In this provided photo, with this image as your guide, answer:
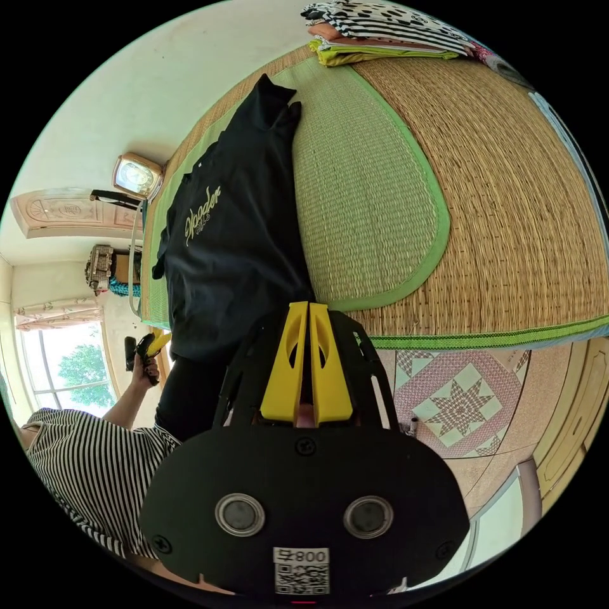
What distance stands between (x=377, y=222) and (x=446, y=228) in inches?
2.75

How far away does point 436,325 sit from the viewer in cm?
14.0

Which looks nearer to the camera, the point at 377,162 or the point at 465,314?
the point at 465,314

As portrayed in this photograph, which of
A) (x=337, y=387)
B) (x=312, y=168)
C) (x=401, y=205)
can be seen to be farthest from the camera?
(x=312, y=168)

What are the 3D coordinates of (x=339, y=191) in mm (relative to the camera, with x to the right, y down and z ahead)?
(39, -139, 182)

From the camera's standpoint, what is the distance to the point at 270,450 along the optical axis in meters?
0.043

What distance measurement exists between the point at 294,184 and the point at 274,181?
0.031 meters

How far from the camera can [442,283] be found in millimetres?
136

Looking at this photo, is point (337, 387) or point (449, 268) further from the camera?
point (449, 268)

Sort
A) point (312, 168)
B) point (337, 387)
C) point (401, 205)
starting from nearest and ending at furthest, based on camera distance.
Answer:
point (337, 387) → point (401, 205) → point (312, 168)

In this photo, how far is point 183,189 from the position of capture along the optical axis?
42.3 centimetres

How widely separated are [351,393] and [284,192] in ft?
0.826

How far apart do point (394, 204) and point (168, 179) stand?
3.443 feet

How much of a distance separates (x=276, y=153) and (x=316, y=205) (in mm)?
133

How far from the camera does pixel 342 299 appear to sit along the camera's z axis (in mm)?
187

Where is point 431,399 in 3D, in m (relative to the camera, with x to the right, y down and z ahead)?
(0.511, 0.374, 0.566)

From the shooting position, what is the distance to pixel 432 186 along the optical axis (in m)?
0.128

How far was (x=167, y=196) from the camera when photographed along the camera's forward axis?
0.567 m

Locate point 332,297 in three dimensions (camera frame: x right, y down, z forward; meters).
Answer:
(0.029, -0.012, 0.193)

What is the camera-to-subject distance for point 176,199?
454mm

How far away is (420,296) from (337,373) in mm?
127

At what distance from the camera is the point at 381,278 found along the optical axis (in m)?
0.165

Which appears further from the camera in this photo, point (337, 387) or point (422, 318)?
point (422, 318)
